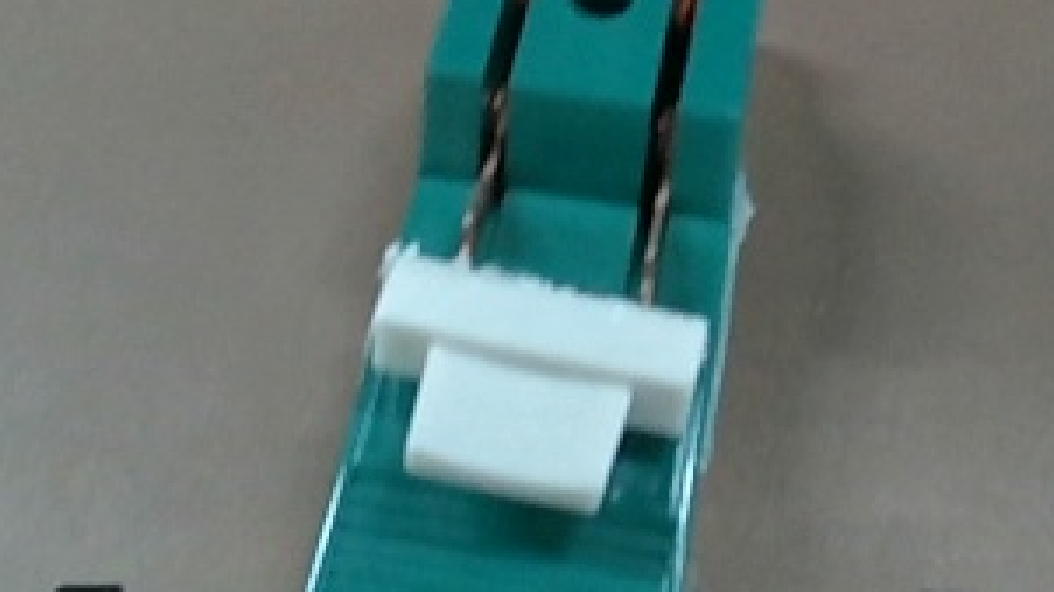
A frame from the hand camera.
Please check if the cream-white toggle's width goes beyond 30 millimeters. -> no
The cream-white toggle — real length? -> about 22 millimeters
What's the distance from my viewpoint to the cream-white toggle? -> about 152 millimeters
